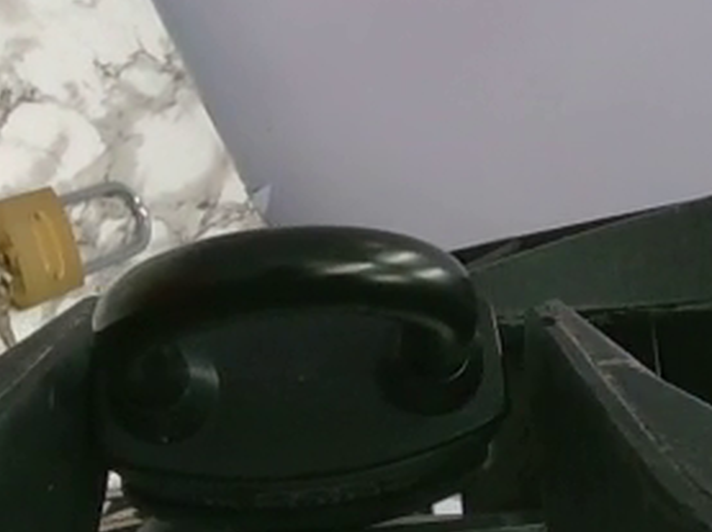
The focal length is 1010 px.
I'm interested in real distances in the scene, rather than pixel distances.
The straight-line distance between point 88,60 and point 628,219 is 0.50 m.
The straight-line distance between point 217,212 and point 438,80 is 0.18 m.
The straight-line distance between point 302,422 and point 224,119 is 0.67 m.
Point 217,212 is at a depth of 0.70 m.
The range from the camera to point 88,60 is 0.61 m.
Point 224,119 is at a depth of 0.77 m.
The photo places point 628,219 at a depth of 0.18 m.
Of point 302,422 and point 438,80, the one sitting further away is point 438,80.
